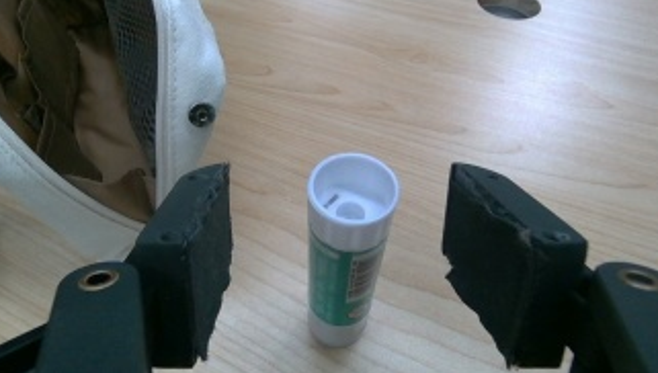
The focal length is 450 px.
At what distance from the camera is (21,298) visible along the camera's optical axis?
19.9cm

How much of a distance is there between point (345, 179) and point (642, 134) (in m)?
0.235

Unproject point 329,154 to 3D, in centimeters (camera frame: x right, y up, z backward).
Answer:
(0.0, 1.9, -25.8)

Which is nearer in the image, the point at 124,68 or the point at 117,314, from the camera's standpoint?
the point at 117,314

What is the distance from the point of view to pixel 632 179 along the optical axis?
0.253 meters

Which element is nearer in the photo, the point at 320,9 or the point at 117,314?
the point at 117,314

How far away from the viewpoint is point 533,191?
0.806 ft

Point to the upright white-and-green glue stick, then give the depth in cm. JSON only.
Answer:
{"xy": [349, 253], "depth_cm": 12.8}

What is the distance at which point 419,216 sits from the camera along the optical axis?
0.234 meters

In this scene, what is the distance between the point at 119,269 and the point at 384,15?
328 mm

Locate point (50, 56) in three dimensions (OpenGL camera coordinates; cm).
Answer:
(-16.1, 7.5, -24.4)

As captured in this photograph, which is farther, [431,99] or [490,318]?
[431,99]

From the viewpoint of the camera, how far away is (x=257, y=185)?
243 millimetres

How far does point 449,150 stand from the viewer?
263 mm

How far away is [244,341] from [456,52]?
0.244 m

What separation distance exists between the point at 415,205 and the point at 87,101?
8.40 inches

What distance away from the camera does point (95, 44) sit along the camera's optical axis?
30.6 cm

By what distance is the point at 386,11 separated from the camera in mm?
353
